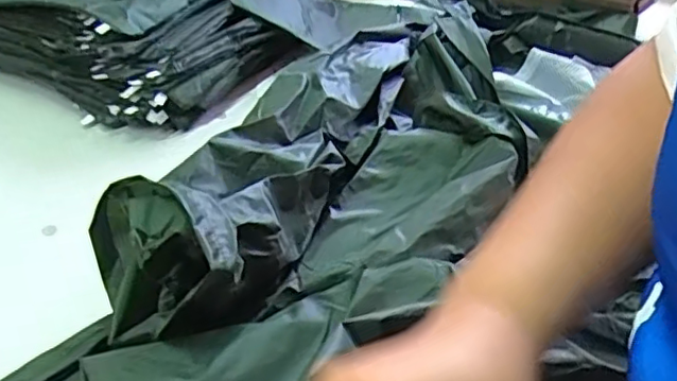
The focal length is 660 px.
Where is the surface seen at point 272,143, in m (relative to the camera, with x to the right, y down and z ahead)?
(-0.058, -0.041, 0.579)

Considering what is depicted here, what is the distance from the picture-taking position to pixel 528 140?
607mm

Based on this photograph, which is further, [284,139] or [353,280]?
[284,139]

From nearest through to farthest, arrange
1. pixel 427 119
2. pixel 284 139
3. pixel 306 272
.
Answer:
pixel 306 272 → pixel 284 139 → pixel 427 119

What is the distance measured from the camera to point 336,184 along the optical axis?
2.015 feet

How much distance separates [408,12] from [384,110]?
48.7cm

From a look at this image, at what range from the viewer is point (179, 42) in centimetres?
79.1

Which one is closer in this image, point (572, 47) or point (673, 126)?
point (673, 126)

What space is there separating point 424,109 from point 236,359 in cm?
36.3

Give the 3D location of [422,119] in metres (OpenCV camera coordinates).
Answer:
(0.089, -0.075, 0.693)

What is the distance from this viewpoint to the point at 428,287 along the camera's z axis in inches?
18.33

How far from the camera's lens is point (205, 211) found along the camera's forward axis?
0.45 m

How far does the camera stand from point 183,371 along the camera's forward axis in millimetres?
416

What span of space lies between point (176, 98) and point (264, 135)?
0.20 metres

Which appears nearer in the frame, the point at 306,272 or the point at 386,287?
the point at 386,287

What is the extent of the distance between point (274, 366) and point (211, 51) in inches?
18.88

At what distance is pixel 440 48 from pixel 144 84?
0.37 meters

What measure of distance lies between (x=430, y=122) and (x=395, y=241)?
0.679 ft

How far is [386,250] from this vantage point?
1.673ft

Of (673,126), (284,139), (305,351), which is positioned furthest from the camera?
(284,139)

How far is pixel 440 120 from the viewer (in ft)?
2.21

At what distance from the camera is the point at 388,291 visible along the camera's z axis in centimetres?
46.5

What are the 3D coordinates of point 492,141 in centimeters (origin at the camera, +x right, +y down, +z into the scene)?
(14.3, -4.5, 61.2)
